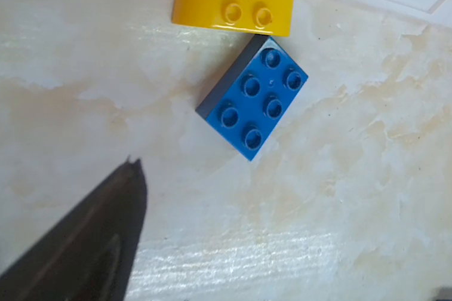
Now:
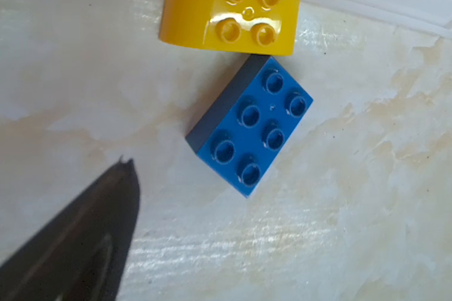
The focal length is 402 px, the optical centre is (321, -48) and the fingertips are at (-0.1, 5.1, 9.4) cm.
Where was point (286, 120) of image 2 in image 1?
[284, 93]
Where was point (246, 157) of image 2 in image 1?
[249, 124]
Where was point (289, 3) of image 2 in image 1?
out of view
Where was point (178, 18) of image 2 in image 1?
[187, 2]
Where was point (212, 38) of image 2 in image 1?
[217, 18]
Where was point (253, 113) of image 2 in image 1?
[254, 85]
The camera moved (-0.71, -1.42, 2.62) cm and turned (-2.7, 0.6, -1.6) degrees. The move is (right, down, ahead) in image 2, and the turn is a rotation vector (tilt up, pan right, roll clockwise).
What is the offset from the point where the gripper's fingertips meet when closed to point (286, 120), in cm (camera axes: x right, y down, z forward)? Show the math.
Match in image 1: (284, 93)
Lens distortion: small
Without the rotation = (284, 93) rotated by (2.7, -0.6, 1.6) degrees = (277, 71)
Parallax in y = 71 - 120 = -49 px
Pixels from centre = 71 - (-48) = 119 px
Depth = (focal length × move down - pixels from centre × move ahead) / parallax = (402 × (-1.42) - 119 × 2.62) / (-49) = (-570.84 - 311.78) / (-49) = -882.62 / (-49) = 18.0 cm
Right of the camera ≈ -1.6 cm
Down from the camera ≈ 7.0 cm
Offset = (right, down, depth) - fingertips = (-1.6, 7.0, 18.0) - (-0.1, 5.1, 9.4) = (-1.5, 1.9, 8.6) cm
Would closing now pinch that exact spot? no
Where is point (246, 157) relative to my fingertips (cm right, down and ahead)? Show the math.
Match in image 1: (249, 124)
Lens distortion: small
Without the rotation = (249, 124) rotated by (2.7, -0.6, 1.6) degrees = (242, 100)
Parallax in y = 100 - 157 = -57 px
Pixels from centre = 100 - (-48) = 148 px
Depth = (focal length × move down - pixels from centre × move ahead) / parallax = (402 × (-1.42) - 148 × 2.62) / (-57) = (-570.84 - 387.76) / (-57) = -958.6 / (-57) = 16.8 cm
Right of the camera ≈ -3.1 cm
Down from the camera ≈ 8.0 cm
Offset = (right, down, depth) - fingertips = (-3.1, 8.0, 16.8) - (-0.1, 5.1, 9.4) = (-3.0, 2.9, 7.4) cm
Would closing now pinch that exact spot? no
